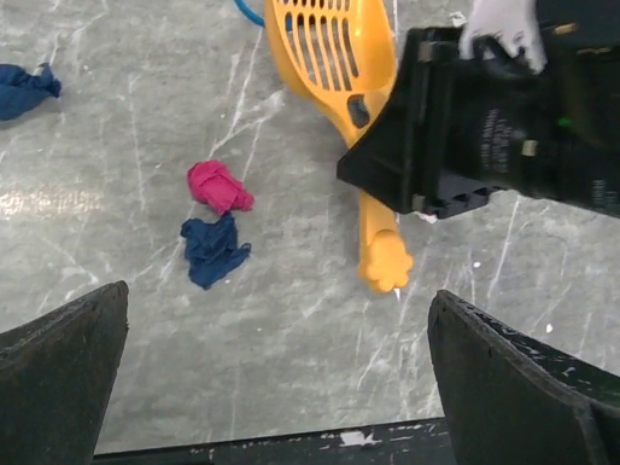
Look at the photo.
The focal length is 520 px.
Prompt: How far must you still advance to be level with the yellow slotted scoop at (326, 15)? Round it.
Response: 28 centimeters.

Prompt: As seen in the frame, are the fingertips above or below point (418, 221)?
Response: Below.

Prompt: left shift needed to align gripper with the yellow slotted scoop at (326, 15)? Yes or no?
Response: No.

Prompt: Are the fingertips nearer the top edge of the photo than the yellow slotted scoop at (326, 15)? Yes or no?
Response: No.

